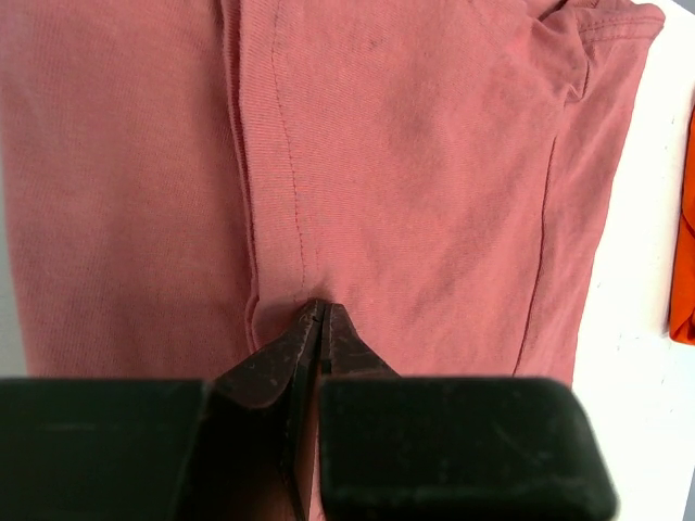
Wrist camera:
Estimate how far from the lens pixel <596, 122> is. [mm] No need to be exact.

About 219 mm.

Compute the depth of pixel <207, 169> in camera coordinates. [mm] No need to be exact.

About 118 mm.

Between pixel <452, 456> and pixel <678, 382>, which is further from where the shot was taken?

Pixel <678, 382>.

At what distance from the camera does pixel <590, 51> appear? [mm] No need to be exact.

About 208 mm.

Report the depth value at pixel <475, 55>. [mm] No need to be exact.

About 167 mm.

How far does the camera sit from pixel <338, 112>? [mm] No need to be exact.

About 139 mm.

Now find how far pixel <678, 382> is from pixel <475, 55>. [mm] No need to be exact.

About 422 mm.

